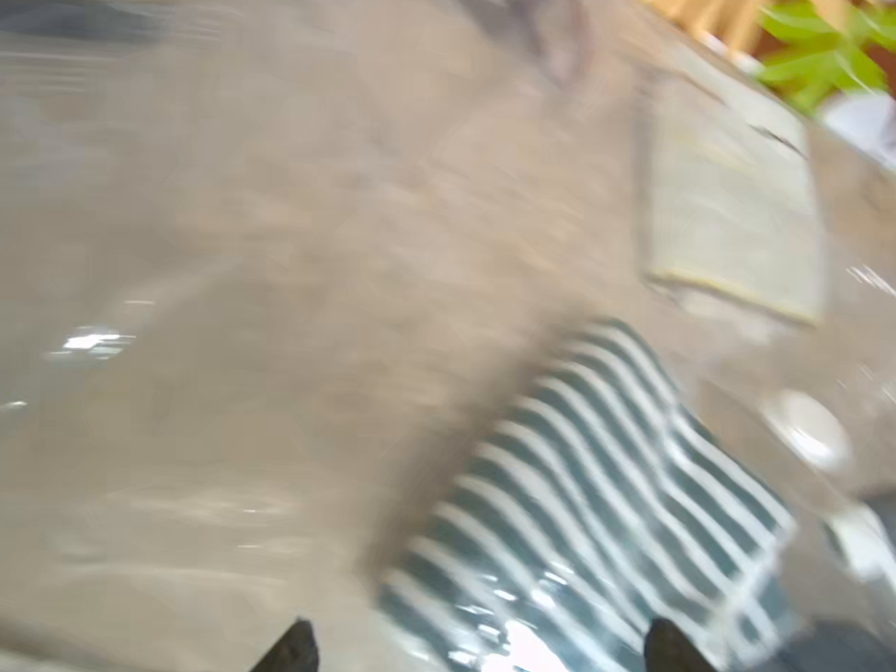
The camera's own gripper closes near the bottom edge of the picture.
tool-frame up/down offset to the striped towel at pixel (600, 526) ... 2.9 inches down
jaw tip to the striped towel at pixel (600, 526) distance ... 5.7 inches
